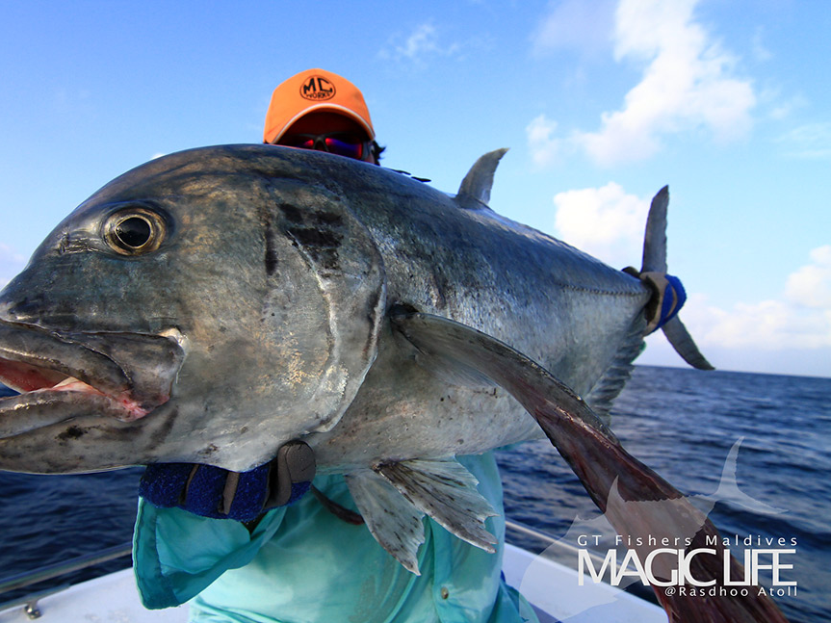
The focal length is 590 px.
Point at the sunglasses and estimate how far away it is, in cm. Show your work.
Pixel: (331, 143)
Opposite edges: (280, 141), (371, 148)
Size in pixels = sqrt((371 - 280)**2 + (148 - 141)**2) = 91 px
Real size ~ 16.3 cm
Depth = focal length * real size / size in pixels = 590 * 16.3 / 91 = 105.7 cm
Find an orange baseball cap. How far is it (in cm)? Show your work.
Pixel: (314, 100)
Opposite edges: (266, 112), (362, 95)
Size in pixels = sqrt((362 - 266)**2 + (112 - 95)**2) = 97 px
Real size ~ 17.8 cm
Depth = focal length * real size / size in pixels = 590 * 17.8 / 97 = 108.3 cm
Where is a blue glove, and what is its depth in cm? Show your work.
Pixel: (231, 484)
Opposite edges: (139, 494), (314, 475)
Size in pixels = sqrt((314 - 139)**2 + (494 - 475)**2) = 176 px
Real size ~ 15.8 cm
Depth = focal length * real size / size in pixels = 590 * 15.8 / 176 = 53.0 cm
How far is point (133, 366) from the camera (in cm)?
41.1
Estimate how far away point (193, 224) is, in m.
0.47
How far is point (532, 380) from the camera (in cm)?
45.3
